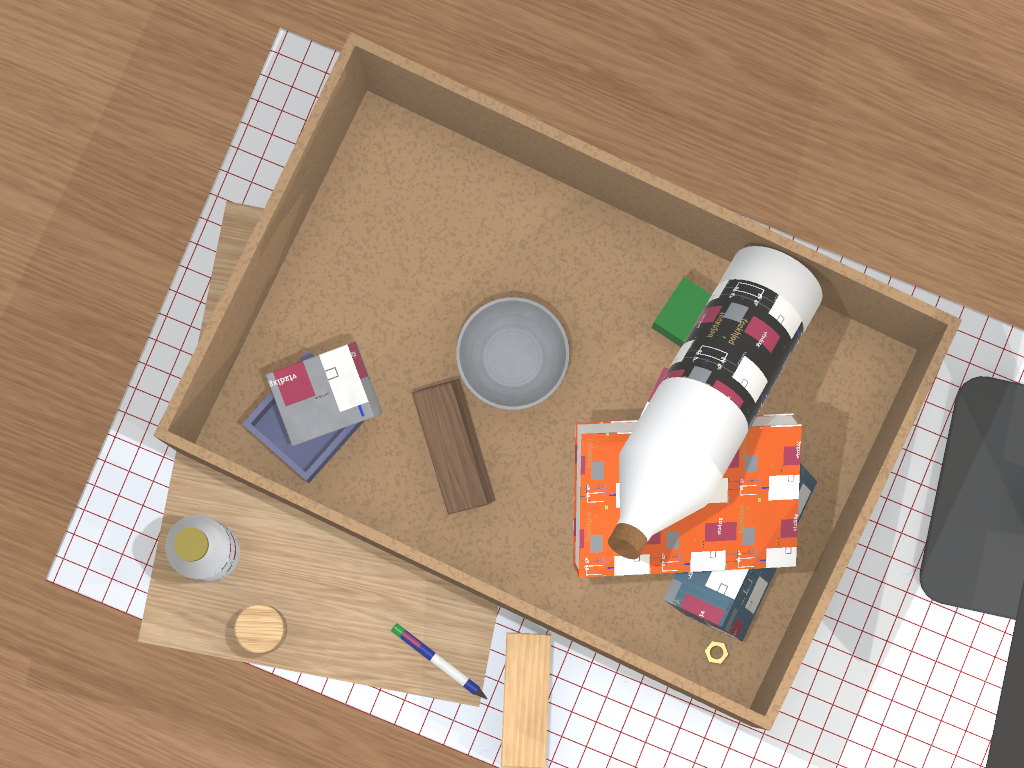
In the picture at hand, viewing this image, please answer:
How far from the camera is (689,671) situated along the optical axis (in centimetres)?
297.8

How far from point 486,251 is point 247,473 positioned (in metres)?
0.38

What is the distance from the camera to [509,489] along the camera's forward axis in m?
3.00

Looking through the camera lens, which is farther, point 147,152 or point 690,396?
point 147,152

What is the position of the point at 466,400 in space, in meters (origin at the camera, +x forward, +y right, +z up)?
(3.002, -0.043, -0.016)

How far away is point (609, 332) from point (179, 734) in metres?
0.86

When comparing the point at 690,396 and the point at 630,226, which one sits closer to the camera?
the point at 690,396

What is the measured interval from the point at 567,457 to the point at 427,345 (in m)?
0.17

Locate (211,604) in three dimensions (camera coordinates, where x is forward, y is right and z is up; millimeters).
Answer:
(2988, -284, -209)

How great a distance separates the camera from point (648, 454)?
2.71m

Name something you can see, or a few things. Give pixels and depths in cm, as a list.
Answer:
- block (525, 700): 293.4 cm
- pen (437, 660): 297.3 cm

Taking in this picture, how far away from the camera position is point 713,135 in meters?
3.64

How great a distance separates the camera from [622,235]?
3017 millimetres

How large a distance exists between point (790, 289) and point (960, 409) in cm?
28.6

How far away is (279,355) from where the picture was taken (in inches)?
118.38

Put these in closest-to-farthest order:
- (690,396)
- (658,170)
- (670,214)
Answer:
(690,396)
(670,214)
(658,170)

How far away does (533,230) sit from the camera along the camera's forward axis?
3017 millimetres

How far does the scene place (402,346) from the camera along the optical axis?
3.01 m
